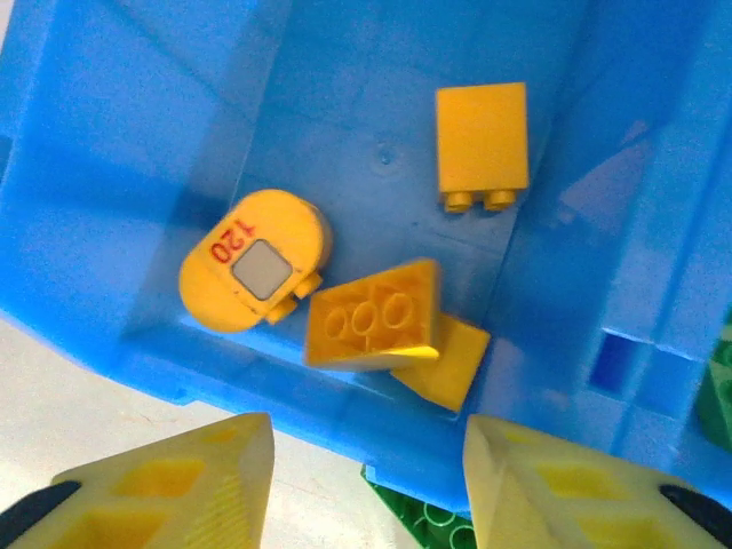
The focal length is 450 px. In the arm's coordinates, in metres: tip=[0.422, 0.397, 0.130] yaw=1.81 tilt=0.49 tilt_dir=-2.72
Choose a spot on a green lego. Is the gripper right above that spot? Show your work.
Green lego: at (438, 528)
Where the gripper would land: (388, 368)
Gap right in the picture: about 0.020 m
Gap up in the picture: about -0.070 m
Picture right, in the arm's axes = (cos(yaw), sin(yaw)) = (cos(1.81), sin(1.81)) = (-0.237, 0.972)
Picture up, in the arm's axes = (-sin(yaw), cos(yaw)) = (-0.972, -0.237)
Move = gap right * picture right + gap up * picture up = 0.020 * (-0.237, 0.972) + (-0.070) * (-0.972, -0.237) = (0.063, 0.036) m
Target = tip + move = (0.422, 0.397) + (0.063, 0.036) = (0.485, 0.433) m
Length of the move = sqrt(0.063^2 + 0.036^2) = 0.073 m
Lined up (within 0.02 m)? 0.073 >= 0.02, so no
